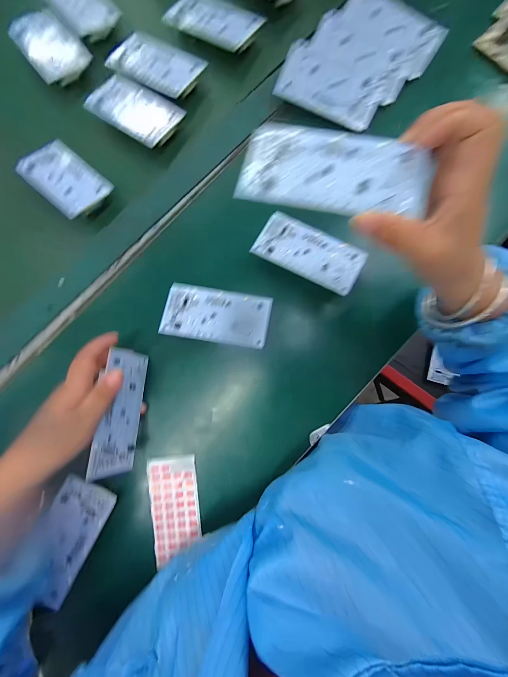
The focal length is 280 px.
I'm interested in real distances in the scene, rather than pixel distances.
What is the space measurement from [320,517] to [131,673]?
141 mm

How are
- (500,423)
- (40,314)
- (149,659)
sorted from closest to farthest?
1. (149,659)
2. (500,423)
3. (40,314)

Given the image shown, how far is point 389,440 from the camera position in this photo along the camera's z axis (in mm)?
240

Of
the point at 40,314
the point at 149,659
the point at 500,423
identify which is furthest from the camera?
the point at 40,314

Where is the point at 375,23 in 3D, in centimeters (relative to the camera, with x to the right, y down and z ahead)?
(14.4, -37.4, 33.0)

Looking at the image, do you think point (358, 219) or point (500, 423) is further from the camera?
point (500, 423)

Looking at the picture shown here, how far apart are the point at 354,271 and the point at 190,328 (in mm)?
189

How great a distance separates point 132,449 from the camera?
291 mm

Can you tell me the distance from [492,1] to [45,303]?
658 millimetres

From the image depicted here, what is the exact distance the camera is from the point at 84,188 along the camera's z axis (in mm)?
332

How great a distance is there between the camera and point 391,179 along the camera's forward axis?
18.2 centimetres

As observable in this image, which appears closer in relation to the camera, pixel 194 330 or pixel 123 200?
pixel 194 330

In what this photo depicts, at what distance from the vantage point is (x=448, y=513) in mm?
165

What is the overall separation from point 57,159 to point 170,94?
0.161 meters

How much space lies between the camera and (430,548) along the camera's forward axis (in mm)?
152

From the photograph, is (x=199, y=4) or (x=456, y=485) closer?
(x=456, y=485)

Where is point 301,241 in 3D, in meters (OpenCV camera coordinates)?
(0.054, -0.109, 0.312)

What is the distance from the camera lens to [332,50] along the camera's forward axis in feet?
1.073

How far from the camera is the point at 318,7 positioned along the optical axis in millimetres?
361

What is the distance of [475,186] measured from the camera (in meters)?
0.166

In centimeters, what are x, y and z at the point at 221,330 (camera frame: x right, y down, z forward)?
(-3.5, -0.8, 30.1)

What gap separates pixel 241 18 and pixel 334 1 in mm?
124

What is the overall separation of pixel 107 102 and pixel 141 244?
0.601 feet
